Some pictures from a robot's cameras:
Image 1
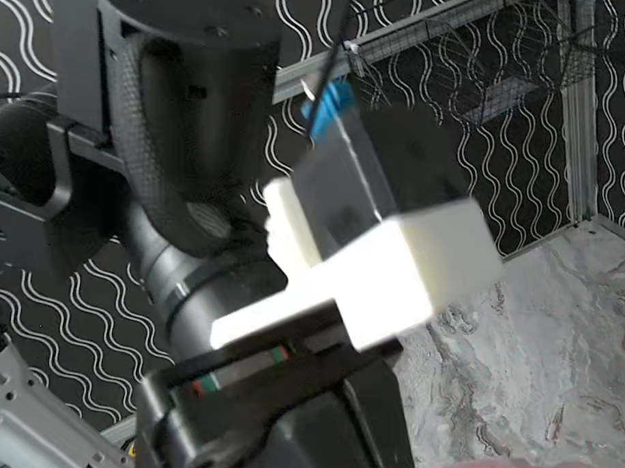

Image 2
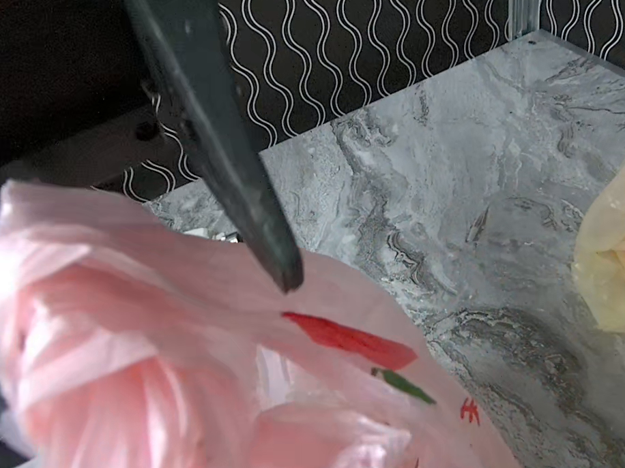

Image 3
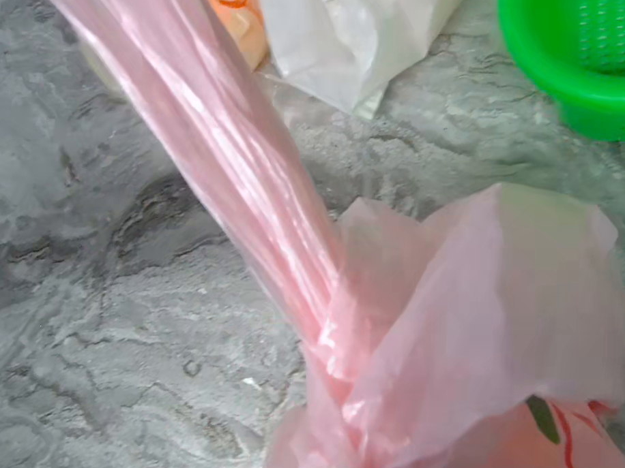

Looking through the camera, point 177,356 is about 360 millimeters away.
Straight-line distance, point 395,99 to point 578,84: 172 millimeters.
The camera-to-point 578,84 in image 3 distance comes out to 204 millimeters.
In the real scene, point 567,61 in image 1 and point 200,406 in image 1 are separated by 788 millimeters, point to point.
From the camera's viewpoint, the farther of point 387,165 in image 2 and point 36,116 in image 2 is point 387,165 in image 2.
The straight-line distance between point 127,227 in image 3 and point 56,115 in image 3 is 170 millimeters.
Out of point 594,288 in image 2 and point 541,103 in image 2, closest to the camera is point 594,288 in image 2.
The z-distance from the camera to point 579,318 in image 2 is 354 millimeters.
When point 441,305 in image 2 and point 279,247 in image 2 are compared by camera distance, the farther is point 441,305 in image 2.
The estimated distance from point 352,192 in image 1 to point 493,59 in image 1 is 695 millimeters.
